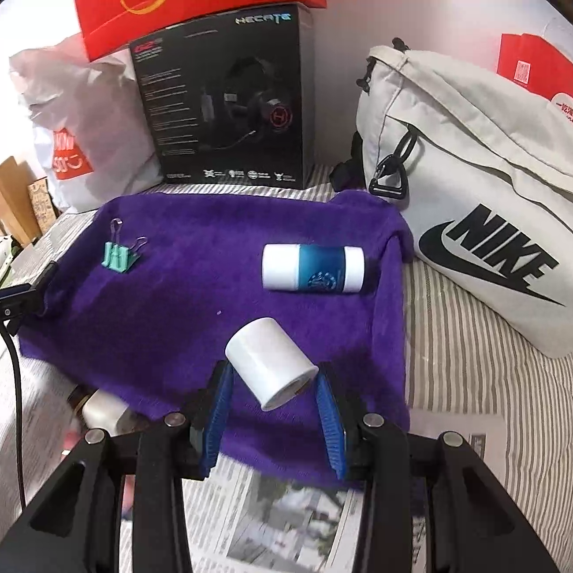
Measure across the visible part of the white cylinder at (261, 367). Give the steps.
Real span ≈ 2.6 cm
Endpoints: (244, 382), (292, 341)
Span in pixels = √((292 − 244)² + (382 − 341)²) = 63 px
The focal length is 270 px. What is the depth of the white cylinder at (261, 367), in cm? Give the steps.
Distance = focal length × real span ÷ span in pixels = 270 × 2.6 ÷ 63 = 11.1 cm
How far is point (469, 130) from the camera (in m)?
0.142
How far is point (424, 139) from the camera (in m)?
0.161
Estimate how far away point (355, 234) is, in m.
0.231
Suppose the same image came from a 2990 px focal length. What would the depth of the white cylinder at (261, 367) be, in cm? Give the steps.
Distance = focal length × real span ÷ span in pixels = 2990 × 2.6 ÷ 63 = 123.4 cm
